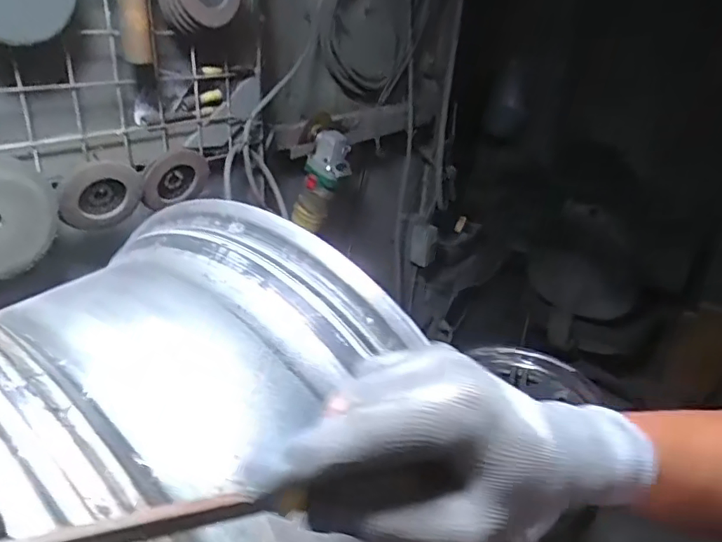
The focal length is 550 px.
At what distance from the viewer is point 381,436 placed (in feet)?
0.72

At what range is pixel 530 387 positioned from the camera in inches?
59.51

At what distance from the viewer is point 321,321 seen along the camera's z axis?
0.37m

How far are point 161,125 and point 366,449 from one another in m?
0.60

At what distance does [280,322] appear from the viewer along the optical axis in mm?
365

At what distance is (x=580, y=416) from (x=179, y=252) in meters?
0.30

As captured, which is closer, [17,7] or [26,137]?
[17,7]

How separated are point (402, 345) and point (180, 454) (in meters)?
0.15

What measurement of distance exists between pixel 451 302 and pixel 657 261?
2.117 feet

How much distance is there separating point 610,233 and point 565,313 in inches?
13.75

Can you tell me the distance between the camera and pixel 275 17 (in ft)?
3.27

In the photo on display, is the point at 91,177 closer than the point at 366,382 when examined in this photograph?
No

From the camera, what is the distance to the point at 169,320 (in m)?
0.36

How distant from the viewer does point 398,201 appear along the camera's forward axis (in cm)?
126.0

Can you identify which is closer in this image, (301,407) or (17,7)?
(301,407)

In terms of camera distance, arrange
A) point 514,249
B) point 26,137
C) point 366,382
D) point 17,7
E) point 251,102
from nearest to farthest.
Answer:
point 366,382, point 17,7, point 26,137, point 251,102, point 514,249

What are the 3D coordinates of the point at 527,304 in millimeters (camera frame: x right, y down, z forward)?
(559, 117, 1841)

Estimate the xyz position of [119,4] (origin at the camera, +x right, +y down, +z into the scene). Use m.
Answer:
(-0.262, -0.287, 0.606)

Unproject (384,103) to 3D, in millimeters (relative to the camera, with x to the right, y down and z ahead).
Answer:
(49, -344, 1147)

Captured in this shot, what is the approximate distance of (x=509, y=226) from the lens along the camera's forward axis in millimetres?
1724

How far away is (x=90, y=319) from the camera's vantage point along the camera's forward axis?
0.34 metres

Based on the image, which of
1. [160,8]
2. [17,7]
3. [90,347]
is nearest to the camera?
[90,347]

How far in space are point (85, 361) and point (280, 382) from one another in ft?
0.37
